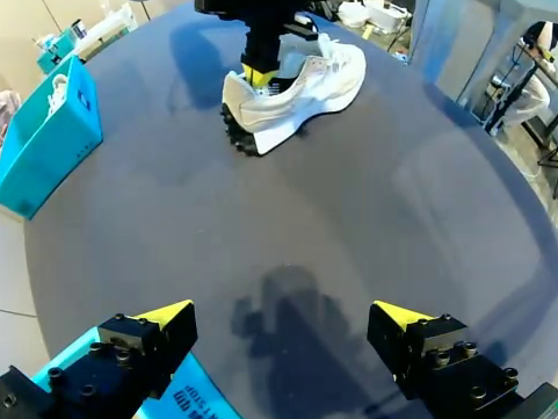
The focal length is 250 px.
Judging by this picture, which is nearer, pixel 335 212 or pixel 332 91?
pixel 335 212

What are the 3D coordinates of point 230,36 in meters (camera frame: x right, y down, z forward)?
(-0.130, -0.452, 0.517)

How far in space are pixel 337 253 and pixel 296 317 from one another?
9.2 cm

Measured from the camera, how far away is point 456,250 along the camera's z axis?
27.7cm

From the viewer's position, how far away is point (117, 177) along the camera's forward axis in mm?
371

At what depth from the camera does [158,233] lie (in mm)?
323

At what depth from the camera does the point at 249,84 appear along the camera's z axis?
286 millimetres

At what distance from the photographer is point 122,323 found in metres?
0.069

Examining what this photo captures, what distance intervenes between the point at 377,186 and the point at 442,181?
115 mm

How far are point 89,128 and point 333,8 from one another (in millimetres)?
2427

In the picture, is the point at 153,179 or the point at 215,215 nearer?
the point at 215,215

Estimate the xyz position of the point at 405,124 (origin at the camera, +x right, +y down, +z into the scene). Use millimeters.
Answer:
(215, -145, 361)

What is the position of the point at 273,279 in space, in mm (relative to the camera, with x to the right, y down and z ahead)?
(-7, 84, 288)

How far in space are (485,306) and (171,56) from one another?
0.845 m

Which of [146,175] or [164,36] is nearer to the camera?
[146,175]

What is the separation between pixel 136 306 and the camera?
0.283 metres

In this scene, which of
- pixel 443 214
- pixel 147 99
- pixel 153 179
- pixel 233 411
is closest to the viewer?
pixel 233 411

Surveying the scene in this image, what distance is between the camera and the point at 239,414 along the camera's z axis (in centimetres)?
22.2

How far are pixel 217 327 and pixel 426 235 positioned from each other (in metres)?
0.298

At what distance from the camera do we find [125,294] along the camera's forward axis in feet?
0.957

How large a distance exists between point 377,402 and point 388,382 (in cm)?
3.0

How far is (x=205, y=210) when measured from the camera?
0.330 meters

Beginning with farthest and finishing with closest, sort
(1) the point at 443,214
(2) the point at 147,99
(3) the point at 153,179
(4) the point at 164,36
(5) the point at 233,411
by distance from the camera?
(4) the point at 164,36 > (2) the point at 147,99 > (3) the point at 153,179 > (1) the point at 443,214 > (5) the point at 233,411
